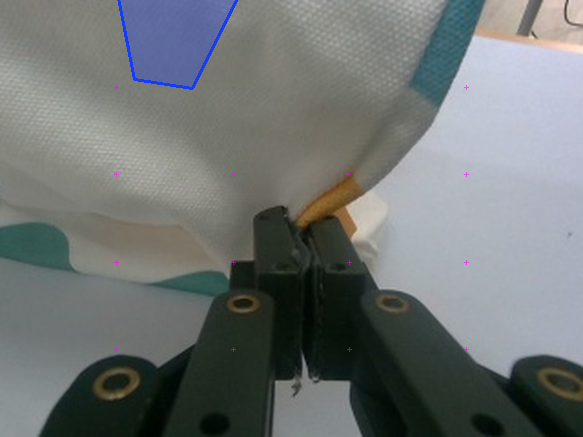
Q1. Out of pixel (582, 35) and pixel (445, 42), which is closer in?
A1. Pixel (445, 42).

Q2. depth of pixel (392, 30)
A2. 7.7 centimeters.

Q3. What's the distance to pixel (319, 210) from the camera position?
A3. 10.9 centimeters.

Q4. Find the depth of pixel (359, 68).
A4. 8.1 centimeters.

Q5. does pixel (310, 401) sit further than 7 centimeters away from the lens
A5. Yes.

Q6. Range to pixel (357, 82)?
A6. 8.3 centimeters.

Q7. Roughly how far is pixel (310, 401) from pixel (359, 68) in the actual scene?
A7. 13.4 centimeters.

